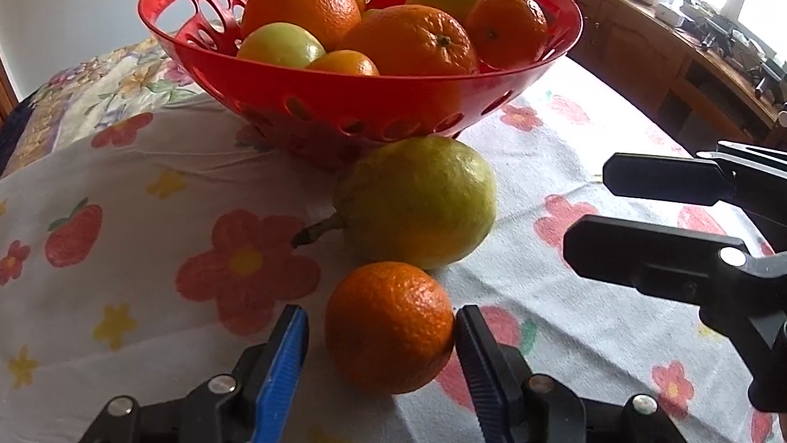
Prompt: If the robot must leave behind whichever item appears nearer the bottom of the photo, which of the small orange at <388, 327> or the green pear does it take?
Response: the green pear

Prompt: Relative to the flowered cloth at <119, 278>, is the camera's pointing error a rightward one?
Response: yes

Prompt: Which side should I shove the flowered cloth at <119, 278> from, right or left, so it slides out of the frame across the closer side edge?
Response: right

